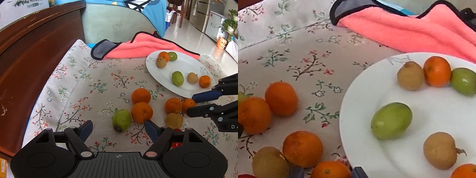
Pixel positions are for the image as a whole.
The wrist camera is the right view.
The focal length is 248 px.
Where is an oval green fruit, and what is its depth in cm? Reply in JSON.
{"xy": [391, 121], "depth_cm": 19.1}
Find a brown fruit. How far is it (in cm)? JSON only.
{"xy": [441, 150], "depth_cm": 17.1}
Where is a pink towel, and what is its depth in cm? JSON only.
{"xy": [439, 31], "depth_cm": 27.1}
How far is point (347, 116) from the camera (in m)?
0.212
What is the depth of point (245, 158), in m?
0.207
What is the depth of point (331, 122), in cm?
22.4
